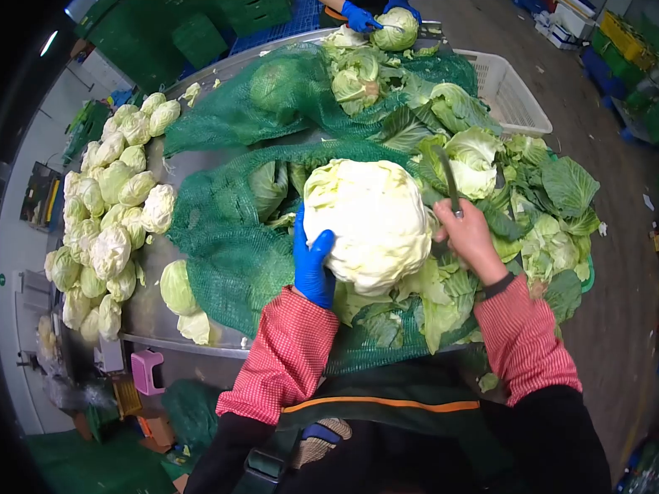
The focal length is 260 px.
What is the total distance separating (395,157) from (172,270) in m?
0.596

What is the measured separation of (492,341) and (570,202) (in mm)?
487

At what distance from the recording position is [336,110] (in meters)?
0.573

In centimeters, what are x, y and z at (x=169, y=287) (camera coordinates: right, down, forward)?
(-41.1, 9.5, 55.5)

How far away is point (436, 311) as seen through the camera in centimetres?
42.9

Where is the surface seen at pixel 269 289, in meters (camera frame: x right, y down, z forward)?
(-0.111, 0.077, 0.458)

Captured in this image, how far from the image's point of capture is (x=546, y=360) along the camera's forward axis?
0.213 metres

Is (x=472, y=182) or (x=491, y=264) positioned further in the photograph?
(x=472, y=182)

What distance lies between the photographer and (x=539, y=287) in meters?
0.500

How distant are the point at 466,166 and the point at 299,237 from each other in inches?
15.24

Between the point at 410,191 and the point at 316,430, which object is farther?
the point at 410,191

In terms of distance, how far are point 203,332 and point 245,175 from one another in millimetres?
399

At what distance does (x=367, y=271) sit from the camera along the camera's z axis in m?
0.283

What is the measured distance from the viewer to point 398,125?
0.544m

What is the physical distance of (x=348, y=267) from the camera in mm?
317

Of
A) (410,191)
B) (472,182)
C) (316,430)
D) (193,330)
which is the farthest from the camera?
(193,330)

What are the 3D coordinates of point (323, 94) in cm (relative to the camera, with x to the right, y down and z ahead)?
(-2.8, -38.4, 56.6)

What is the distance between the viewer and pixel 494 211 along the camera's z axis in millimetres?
356

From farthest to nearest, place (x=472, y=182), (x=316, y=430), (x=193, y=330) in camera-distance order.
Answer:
(x=193, y=330) > (x=472, y=182) > (x=316, y=430)

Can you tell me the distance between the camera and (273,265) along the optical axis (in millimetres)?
474

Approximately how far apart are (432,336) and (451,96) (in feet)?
1.672

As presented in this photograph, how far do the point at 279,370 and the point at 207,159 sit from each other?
0.714 meters
